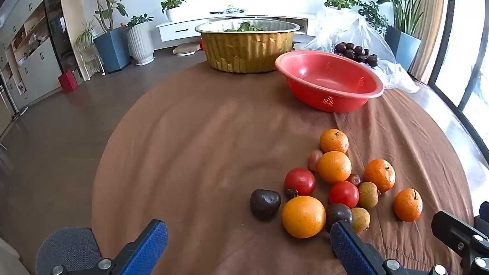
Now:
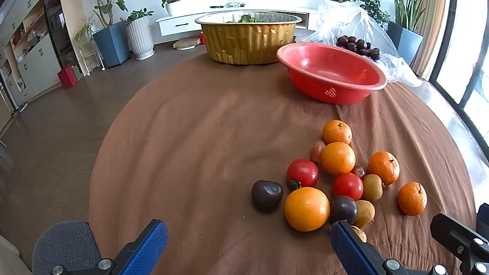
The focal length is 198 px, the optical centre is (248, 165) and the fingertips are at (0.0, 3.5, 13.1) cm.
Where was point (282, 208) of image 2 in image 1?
[280, 216]
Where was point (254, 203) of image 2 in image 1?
[253, 211]
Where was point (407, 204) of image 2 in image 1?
[403, 210]
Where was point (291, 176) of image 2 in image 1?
[289, 185]
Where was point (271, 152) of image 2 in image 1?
[269, 161]
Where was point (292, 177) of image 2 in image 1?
[289, 185]
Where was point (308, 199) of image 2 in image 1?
[305, 207]
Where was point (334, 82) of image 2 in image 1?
[331, 91]
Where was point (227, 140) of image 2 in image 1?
[226, 149]
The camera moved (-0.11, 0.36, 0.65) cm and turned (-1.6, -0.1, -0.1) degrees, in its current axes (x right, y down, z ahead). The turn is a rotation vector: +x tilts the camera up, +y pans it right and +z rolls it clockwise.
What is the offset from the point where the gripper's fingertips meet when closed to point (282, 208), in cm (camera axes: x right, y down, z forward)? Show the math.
Same point in image 1: (280, 216)
Lens distortion: small
With the camera's turn undone = (280, 216) rotated by (1.6, 0.1, 0.1) degrees = (280, 210)
Parallax in x = 280 - 282 = -2 px, too small to triangulate
Depth by eye: about 18.3 cm
Right of the camera = (x - centre x) * depth / focal length = (282 - 248) * 18.3 / 198 = 3.1 cm
Down from the camera = (y - centre y) * depth / focal length = (208 - 165) * 18.3 / 198 = 4.0 cm
From the fingertips = (right, down, depth) - fingertips = (3.1, 4.0, 18.3) - (0.0, 3.5, 13.1) = (3.1, 0.5, 5.2) cm
Between the fingers? no
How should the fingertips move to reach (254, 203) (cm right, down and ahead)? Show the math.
Same point in image 1: (253, 211)
Lens distortion: small
With the camera's turn undone = (253, 211) rotated by (1.6, 0.1, 0.1) degrees = (253, 205)
Parallax in y = 205 - 203 = 2 px, too small to triangulate
Depth by eye: about 18.1 cm
Right of the camera = (x - centre x) * depth / focal length = (254 - 248) * 18.1 / 198 = 0.5 cm
Down from the camera = (y - centre y) * depth / focal length = (203 - 165) * 18.1 / 198 = 3.5 cm
From the fingertips = (right, down, depth) - fingertips = (0.5, 3.5, 18.1) - (0.0, 3.5, 13.1) = (0.5, 0.0, 5.0) cm
Between the fingers? no
